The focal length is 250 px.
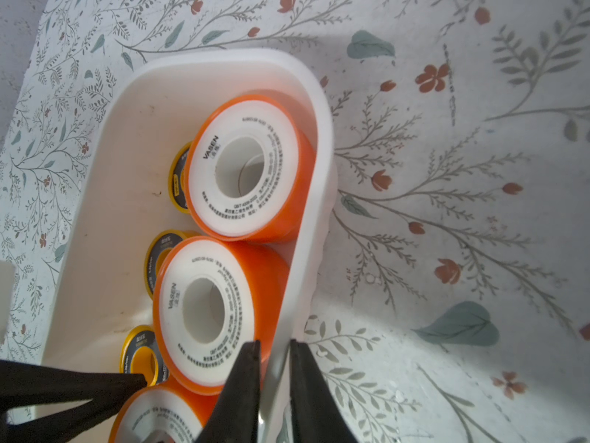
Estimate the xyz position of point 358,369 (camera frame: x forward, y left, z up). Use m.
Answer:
(0.144, -0.035, -0.077)

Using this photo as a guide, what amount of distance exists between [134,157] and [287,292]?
0.504 ft

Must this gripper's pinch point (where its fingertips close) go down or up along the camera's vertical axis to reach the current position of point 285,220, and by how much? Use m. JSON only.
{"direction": "up", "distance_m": 0.049}

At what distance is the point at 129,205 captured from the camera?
17.5 centimetres

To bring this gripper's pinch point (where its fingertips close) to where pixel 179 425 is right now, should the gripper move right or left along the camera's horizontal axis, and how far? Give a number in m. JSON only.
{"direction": "left", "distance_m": 0.050}

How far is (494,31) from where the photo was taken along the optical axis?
140mm

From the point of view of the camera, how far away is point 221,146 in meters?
0.13

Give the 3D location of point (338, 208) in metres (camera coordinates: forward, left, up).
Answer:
(0.159, -0.027, 0.008)

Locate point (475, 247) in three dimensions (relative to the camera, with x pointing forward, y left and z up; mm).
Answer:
(132, -89, -12)

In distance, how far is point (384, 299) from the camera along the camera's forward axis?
0.471 feet

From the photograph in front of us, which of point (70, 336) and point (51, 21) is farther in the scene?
point (51, 21)

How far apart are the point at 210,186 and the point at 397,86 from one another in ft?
0.41

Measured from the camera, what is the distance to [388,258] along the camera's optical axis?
14.5 cm

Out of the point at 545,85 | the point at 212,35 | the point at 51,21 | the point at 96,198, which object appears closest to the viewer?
the point at 545,85

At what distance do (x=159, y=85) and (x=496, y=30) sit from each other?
0.20m

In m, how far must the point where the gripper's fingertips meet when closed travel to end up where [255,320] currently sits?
0.02

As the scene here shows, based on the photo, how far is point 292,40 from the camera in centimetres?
18.6

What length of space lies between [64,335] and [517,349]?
0.858 feet

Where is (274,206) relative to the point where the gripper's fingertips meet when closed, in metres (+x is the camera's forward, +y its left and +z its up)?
(0.020, 0.002, 0.056)

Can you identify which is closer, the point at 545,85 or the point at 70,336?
the point at 545,85

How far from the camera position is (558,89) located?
12.8 cm

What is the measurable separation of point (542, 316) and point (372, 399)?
0.09 metres

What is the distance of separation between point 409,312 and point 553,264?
6.3 cm

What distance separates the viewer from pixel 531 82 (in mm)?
132

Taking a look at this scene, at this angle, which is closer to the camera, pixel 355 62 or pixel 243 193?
pixel 243 193

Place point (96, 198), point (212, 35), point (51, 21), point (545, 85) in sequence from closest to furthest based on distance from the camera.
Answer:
point (545, 85), point (96, 198), point (212, 35), point (51, 21)

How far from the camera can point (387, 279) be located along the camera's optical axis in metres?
0.14
